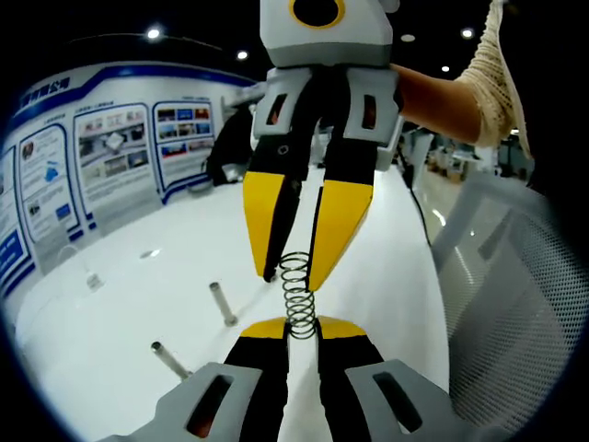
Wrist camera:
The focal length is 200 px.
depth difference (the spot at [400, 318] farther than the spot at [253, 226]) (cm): 9.4
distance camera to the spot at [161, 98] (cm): 151.8
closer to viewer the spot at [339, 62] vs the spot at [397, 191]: spot at [339, 62]
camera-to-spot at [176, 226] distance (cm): 56.4
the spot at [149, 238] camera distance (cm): 49.2
